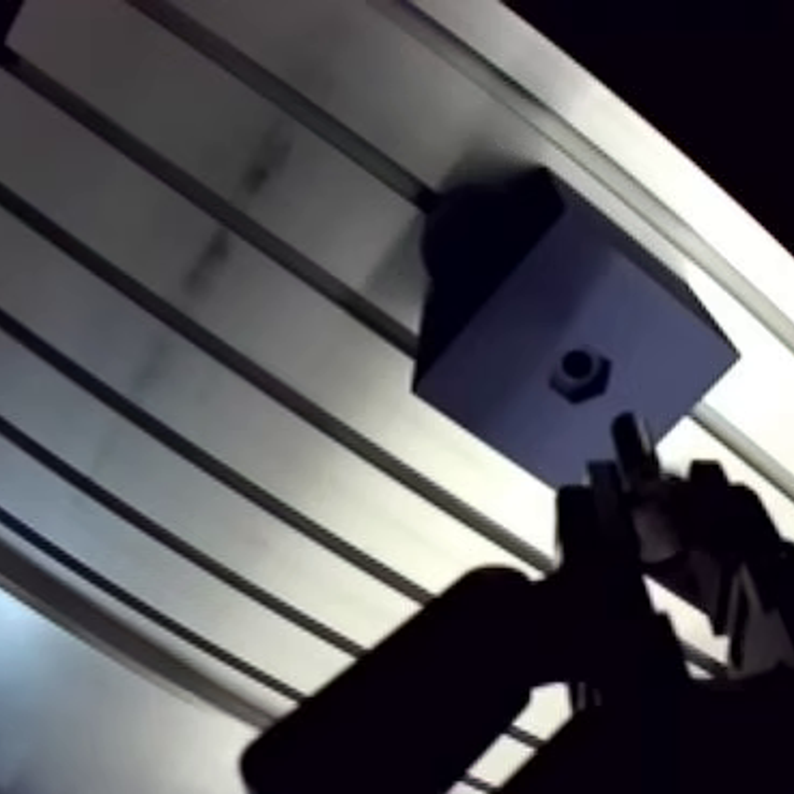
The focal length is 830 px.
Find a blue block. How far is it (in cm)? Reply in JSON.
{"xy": [558, 323], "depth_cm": 24.7}
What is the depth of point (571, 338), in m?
0.25
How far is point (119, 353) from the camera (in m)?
0.32
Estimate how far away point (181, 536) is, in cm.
36.1
